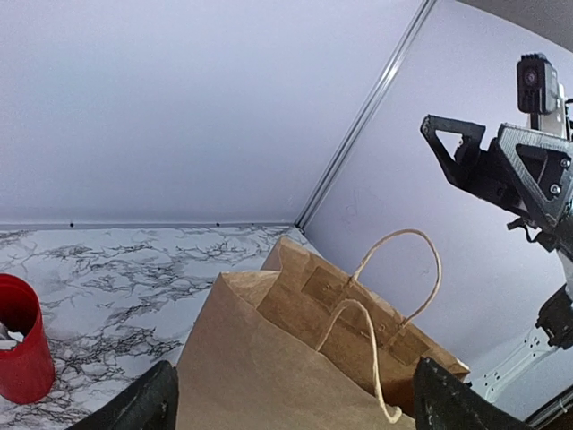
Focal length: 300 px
distance pixel <303, 178> to the brown paper bag at <269, 350>: 0.807m.
distance pixel <172, 236> to pixel <216, 53>: 0.436m.
distance pixel <192, 102> to pixel <335, 330>: 0.530m.
distance pixel <395, 168> to pixel <440, 398>: 0.867m.
